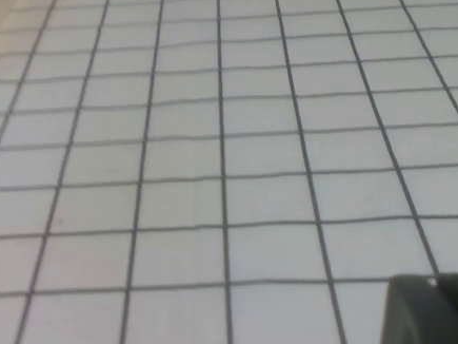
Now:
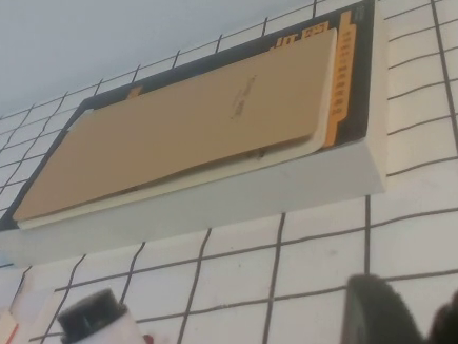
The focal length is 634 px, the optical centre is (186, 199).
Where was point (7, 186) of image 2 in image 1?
out of view
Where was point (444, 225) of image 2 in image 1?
[1, 88]
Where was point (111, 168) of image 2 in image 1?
out of view
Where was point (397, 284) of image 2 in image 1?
out of view
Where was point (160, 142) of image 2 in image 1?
out of view
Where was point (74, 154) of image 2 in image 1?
out of view
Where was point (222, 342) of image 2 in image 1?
out of view
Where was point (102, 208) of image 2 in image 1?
out of view
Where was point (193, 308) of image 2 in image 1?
out of view
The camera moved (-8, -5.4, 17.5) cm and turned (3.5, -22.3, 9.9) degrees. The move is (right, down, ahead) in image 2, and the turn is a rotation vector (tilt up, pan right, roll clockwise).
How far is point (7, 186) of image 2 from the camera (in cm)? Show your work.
Match in image 1: out of view, so can't triangulate
Depth by eye ≈ 59.0 cm
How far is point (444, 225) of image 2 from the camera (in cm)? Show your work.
Match in image 1: (1, 88)
Lens distortion: small
Corrected for the turn = (1, 88) rotated by (-3.5, 22.3, -9.9) degrees = (240, 142)
Shift in x = 240 − 444 = -204 px
Pixels from centre = 240 − 186 = 54 px
Depth = (focal length × move right − pixels from centre × move ahead) / shift = (634 × (-8) − 54 × 17.5) / (-204) = (-5072 − 945) / (-204) = -6017 / (-204) = 29.5 cm
